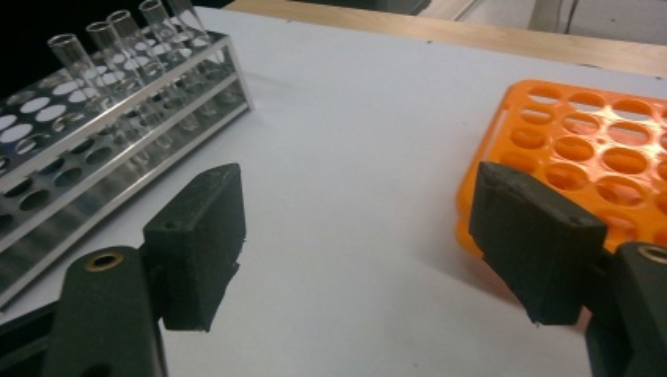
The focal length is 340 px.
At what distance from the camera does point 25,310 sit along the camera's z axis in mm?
214

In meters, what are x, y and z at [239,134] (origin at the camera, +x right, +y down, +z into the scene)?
(-0.084, -0.049, 0.309)

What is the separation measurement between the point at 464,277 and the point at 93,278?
0.588 ft

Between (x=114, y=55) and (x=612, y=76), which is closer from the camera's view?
(x=114, y=55)

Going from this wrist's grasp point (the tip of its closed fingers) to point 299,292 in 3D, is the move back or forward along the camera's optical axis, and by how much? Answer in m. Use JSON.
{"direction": "forward", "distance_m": 0.087}

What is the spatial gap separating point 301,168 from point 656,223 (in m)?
0.21

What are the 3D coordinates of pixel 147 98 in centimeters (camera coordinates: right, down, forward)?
(-14.1, -6.8, 25.7)

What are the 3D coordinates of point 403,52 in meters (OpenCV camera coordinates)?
(0.075, -0.146, 0.366)

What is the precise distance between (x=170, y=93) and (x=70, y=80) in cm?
7.2

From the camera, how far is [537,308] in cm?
7.6

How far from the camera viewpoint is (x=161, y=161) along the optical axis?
27.1 centimetres

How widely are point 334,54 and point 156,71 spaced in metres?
0.20

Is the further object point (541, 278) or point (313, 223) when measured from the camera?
point (313, 223)

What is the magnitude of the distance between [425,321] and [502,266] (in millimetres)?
106

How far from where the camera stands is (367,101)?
0.32 meters

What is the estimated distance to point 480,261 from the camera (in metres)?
0.20

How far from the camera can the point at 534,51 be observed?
373mm

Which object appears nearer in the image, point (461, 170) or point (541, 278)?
point (541, 278)

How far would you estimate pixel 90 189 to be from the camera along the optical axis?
24.7 cm

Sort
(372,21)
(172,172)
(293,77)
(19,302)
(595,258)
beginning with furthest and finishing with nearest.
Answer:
(372,21)
(293,77)
(172,172)
(19,302)
(595,258)

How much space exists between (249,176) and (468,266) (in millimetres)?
170

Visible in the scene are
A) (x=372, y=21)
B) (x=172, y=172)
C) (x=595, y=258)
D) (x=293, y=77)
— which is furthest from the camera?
(x=372, y=21)

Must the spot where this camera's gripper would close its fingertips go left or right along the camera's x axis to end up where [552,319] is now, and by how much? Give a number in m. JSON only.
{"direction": "right", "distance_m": 0.039}

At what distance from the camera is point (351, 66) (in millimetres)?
361

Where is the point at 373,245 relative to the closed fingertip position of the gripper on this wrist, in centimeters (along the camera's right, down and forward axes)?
(1.6, 2.9, 10.1)

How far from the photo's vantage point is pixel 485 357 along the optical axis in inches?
6.45

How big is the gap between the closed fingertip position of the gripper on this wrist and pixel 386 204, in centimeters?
12.4
